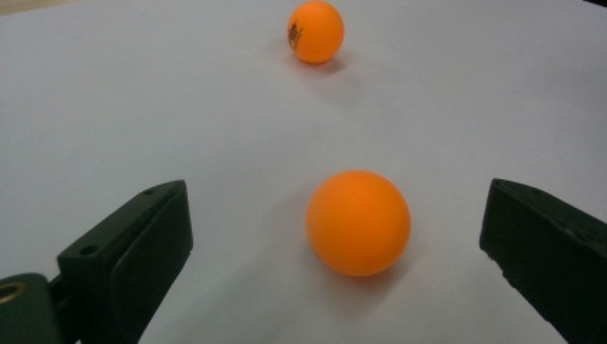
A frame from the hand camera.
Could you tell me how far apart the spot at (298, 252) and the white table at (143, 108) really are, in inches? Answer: I get 5.1 inches.
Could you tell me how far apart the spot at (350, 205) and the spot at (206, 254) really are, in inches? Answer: I get 2.6 inches.
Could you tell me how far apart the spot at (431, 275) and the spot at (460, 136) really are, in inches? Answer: I get 3.8 inches.
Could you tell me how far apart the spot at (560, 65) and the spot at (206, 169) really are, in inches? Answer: I get 11.4 inches.
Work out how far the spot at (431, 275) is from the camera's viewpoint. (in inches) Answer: About 5.2 inches from the camera.
